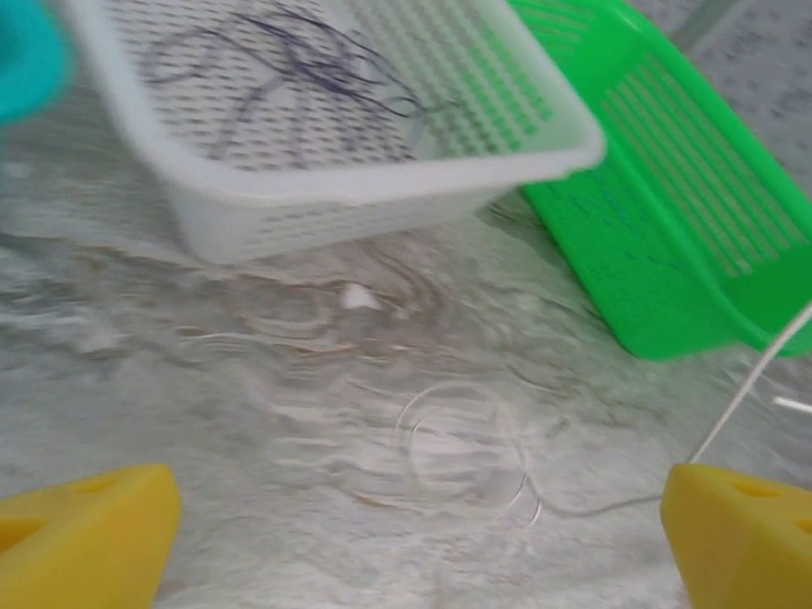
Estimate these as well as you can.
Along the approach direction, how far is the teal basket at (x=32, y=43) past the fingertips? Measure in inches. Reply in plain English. For the fingertips to be even with the teal basket at (x=32, y=43), the arm must advance 3.9 inches.
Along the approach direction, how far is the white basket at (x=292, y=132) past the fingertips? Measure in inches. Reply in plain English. For the fingertips to be even with the white basket at (x=292, y=132), the arm must advance 10.7 inches.
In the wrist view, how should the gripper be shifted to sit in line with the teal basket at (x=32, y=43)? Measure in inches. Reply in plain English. Depth aside, aligning with the teal basket at (x=32, y=43) needs a move of 4.6 inches left and 3.1 inches up.
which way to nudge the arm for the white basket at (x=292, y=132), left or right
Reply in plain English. Horizontally, the white basket at (x=292, y=132) is offset from the gripper to the left.
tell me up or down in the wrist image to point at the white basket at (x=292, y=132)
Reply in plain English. In the wrist camera image, pointing straight at the white basket at (x=292, y=132) requires the gripper to move up.
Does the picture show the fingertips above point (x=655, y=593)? Yes.
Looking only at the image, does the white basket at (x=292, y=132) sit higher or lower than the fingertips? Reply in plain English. In the image, the white basket at (x=292, y=132) appears higher than the fingertips.
